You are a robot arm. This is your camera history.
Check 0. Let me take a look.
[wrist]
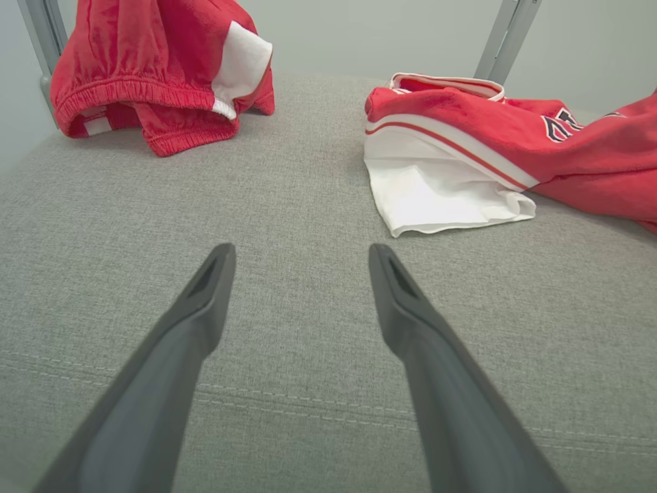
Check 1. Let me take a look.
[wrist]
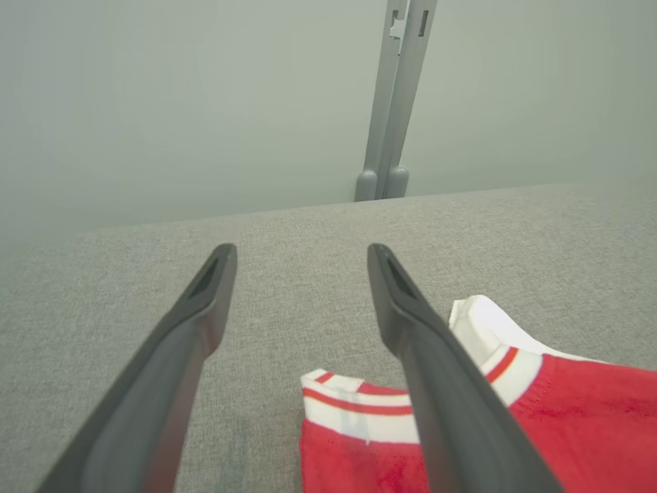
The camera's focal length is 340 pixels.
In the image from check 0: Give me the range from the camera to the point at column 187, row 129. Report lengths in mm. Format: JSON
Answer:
{"estimate_mm": 275}
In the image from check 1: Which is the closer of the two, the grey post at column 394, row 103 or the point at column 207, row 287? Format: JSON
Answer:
{"estimate": "point at column 207, row 287"}
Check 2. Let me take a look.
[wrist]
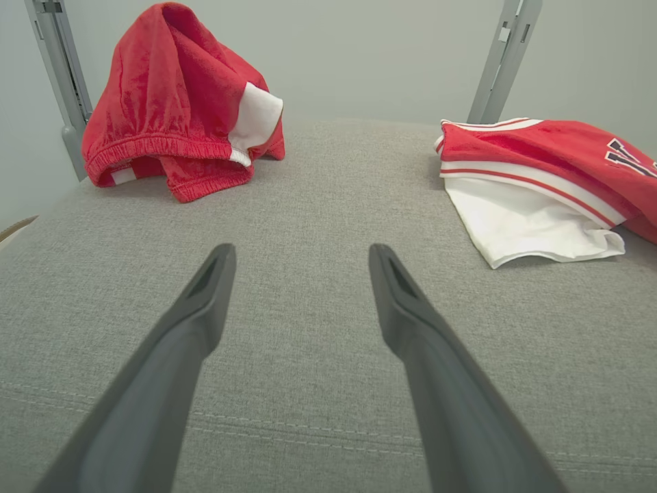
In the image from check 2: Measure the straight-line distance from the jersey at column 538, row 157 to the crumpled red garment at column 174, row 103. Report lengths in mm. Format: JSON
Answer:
{"estimate_mm": 315}
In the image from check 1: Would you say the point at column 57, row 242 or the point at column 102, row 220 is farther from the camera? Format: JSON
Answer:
{"estimate": "point at column 102, row 220"}
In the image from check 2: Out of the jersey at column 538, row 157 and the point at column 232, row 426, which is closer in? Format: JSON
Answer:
{"estimate": "point at column 232, row 426"}
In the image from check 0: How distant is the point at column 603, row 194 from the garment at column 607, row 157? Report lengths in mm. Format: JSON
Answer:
{"estimate_mm": 27}
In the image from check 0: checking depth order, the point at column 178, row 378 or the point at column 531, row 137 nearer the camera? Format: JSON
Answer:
{"estimate": "point at column 178, row 378"}
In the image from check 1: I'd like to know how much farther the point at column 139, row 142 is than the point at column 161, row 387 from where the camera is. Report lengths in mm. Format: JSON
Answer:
{"estimate_mm": 429}
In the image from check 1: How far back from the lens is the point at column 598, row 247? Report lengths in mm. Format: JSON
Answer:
{"estimate_mm": 314}
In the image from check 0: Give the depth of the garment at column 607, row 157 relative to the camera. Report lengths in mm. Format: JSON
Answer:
{"estimate_mm": 256}
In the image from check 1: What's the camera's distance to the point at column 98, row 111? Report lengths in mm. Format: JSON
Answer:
{"estimate_mm": 447}
